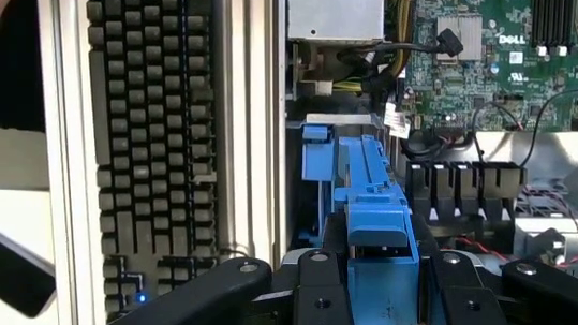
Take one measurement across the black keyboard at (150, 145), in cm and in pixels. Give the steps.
Physical size ≈ 12.1 cm
Opposite edges: (95, 147), (214, 144)
Apparent size = √((214 - 95)² + (147 - 144)²) = 119 px
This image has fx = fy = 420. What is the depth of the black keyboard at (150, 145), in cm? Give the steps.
Depth = focal length · physical size / apparent size = 420 · 12.1 / 119 = 42.7 cm
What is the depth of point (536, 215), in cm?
36.8
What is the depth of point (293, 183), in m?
0.319
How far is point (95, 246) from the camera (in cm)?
46.7
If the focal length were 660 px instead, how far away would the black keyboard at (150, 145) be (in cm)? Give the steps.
Depth = focal length · physical size / apparent size = 660 · 12.1 / 119 = 67.1 cm
